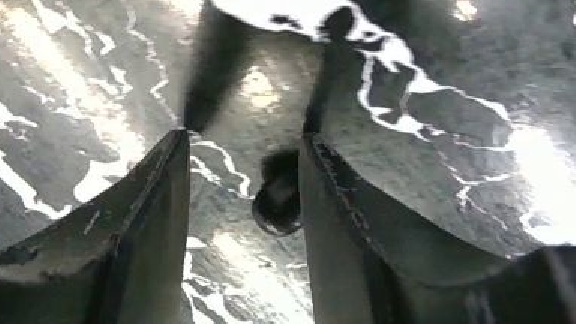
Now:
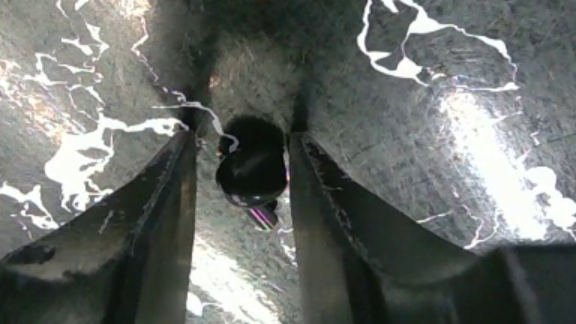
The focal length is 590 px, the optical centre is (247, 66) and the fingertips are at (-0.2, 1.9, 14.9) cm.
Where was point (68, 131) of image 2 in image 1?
[95, 159]
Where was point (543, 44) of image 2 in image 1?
[543, 109]
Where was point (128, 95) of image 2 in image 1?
[148, 131]
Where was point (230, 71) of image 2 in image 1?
[239, 116]
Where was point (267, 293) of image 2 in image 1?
[279, 322]
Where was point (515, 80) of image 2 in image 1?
[515, 141]
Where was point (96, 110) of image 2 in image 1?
[120, 142]
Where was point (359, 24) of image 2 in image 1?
[359, 81]
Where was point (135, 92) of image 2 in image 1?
[155, 129]
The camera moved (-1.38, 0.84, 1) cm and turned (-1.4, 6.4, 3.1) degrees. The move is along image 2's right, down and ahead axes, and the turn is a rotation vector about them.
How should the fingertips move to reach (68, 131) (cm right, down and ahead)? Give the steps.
Match in image 1: (95, 159)
Lens distortion: small
With the camera's turn undone = (95, 159) rotated by (1.4, -6.4, -3.1) degrees = (28, 157)
Shift in x = 28 - 68 = -40 px
Pixels from centre = 28 - 247 = -219 px
Depth = (focal length * move right - pixels from centre * move ahead) / shift = (590 * (-1.38) - (-219) * 1) / (-40) = (-814.2 - (-219)) / (-40) = -595.2 / (-40) = 14.9 cm
Right of the camera = (x - centre x) * depth / focal length = (68 - 247) * 14.9 / 590 = -4.5 cm
Down from the camera = (y - centre y) * depth / focal length = (131 - 66) * 14.9 / 590 = 1.6 cm
From the fingertips = (right, down, depth) - fingertips = (-4.5, 1.6, 14.9) - (-0.2, 1.9, 14.9) = (-4.3, -0.3, 0.0) cm
Would closing now pinch that exact spot? maybe
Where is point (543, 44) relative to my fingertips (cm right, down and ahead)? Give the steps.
Match in image 1: (543, 109)
Lens distortion: small
With the camera's turn undone = (543, 109) rotated by (1.4, -6.4, -3.1) degrees = (466, 79)
Shift in x = 466 - 543 = -77 px
Pixels from centre = 466 - 247 = 219 px
Depth = (focal length * move right - pixels from centre * move ahead) / shift = (590 * (-1.38) - 219 * 1) / (-77) = (-814.2 - 219) / (-77) = -1033.2 / (-77) = 13.4 cm
Right of the camera = (x - centre x) * depth / focal length = (543 - 247) * 13.4 / 590 = 6.7 cm
Down from the camera = (y - centre y) * depth / focal length = (44 - 66) * 13.4 / 590 = -0.5 cm
From the fingertips = (right, down, depth) - fingertips = (6.7, -0.5, 13.4) - (-0.2, 1.9, 14.9) = (6.9, -2.4, -1.5) cm
Would closing now pinch that exact spot? no
